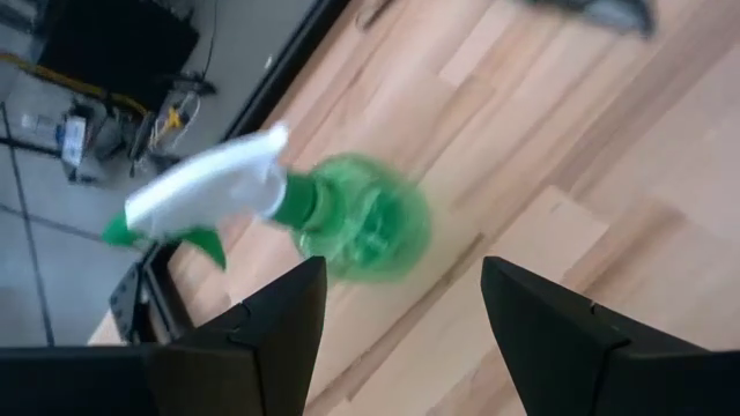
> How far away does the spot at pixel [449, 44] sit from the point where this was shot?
~287 mm
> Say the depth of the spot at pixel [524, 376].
~83 mm
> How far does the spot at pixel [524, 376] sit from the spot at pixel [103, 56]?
~2352 mm
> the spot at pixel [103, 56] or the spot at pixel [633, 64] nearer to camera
the spot at pixel [633, 64]
